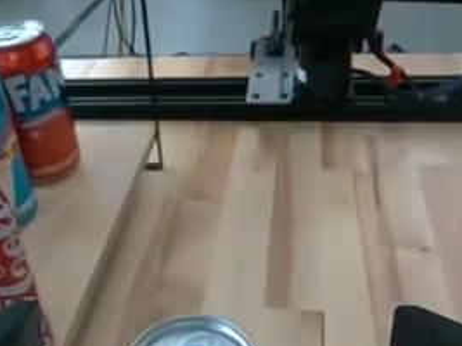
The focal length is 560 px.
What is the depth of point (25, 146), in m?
0.453
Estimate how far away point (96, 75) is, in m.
0.760
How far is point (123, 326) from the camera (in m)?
0.410
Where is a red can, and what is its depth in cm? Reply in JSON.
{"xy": [18, 42], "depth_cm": 41.4}
